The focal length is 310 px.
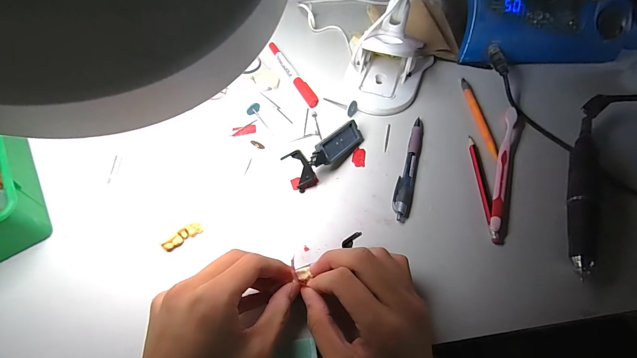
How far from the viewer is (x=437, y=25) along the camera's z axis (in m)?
0.467

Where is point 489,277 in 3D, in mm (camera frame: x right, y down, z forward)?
(161, 93, 289)

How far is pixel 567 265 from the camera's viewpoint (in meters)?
0.284

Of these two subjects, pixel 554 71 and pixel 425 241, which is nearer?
pixel 425 241

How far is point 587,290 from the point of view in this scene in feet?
0.892

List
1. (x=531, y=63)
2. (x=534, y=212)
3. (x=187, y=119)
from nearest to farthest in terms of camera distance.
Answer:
(x=534, y=212) → (x=187, y=119) → (x=531, y=63)

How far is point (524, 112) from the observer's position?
397 millimetres

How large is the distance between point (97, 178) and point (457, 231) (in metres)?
0.390

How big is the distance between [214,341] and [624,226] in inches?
15.45

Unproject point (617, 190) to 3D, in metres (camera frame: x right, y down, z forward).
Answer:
(0.319, 0.012, 0.328)

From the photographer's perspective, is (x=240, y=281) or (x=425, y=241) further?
(x=425, y=241)

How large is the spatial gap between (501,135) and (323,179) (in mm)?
218

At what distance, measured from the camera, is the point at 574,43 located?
1.381 ft

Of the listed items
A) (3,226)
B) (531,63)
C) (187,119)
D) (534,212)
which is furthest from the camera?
(531,63)

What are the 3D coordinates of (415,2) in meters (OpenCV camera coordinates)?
(0.158, -0.287, 0.499)

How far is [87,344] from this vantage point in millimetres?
413

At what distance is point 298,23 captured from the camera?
0.481m

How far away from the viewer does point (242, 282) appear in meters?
0.206

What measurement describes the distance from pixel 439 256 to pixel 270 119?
0.249 m

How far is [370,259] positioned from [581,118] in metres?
0.342

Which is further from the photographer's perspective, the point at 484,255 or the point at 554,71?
the point at 554,71

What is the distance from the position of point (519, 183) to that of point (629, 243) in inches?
4.35

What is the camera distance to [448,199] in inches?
12.90
